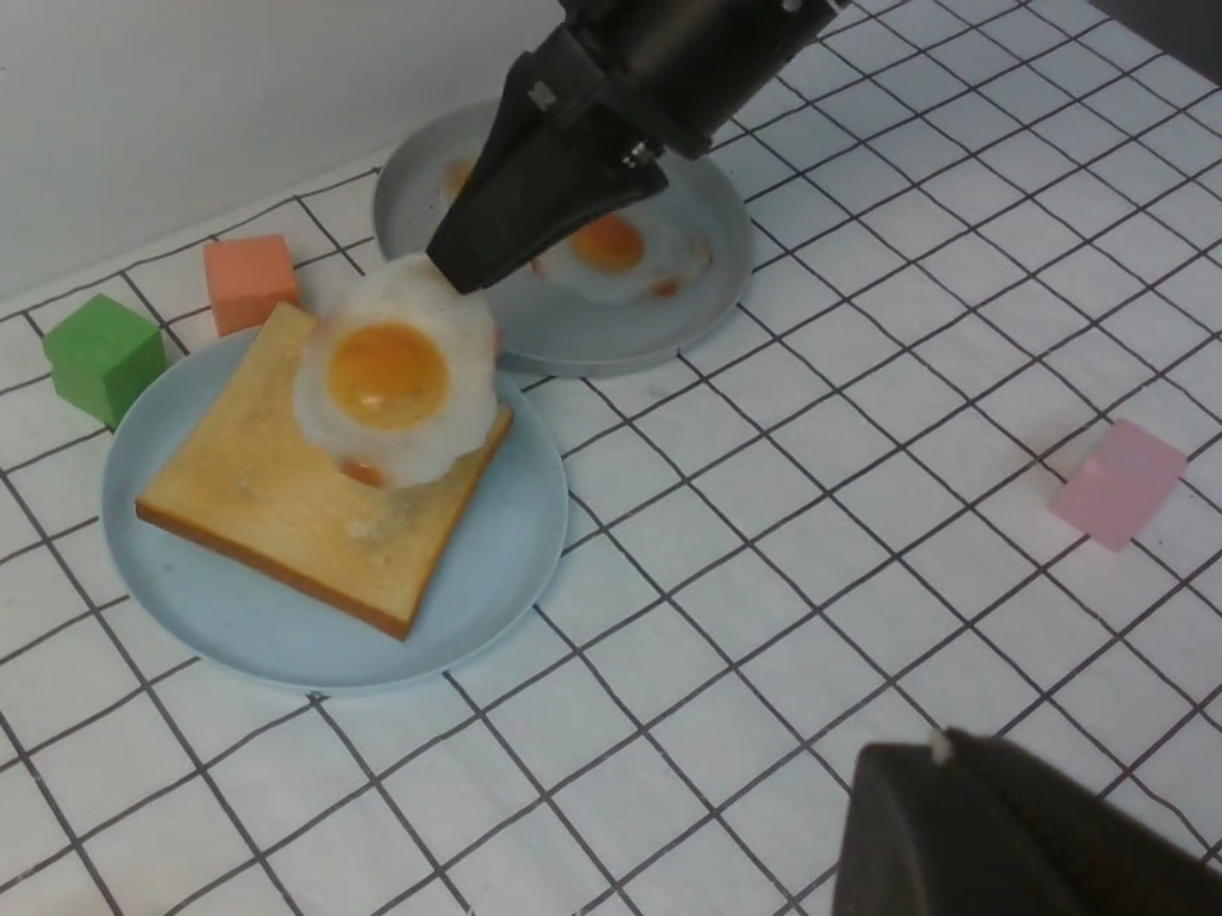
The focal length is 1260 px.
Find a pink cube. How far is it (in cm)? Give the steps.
Pixel: (1113, 495)
Opposite edges: (1083, 532), (1158, 440)
Size in the image = sqrt((1158 - 1083)**2 + (532 - 440)**2) = 119 px
Physical size ~ 4.9 cm
Distance from the camera = focal length * physical size / size in the image = 1260 * 4.9 / 119 = 51.9 cm
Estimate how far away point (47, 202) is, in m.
0.558
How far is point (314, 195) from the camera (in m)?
0.648
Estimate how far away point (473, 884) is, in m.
0.440
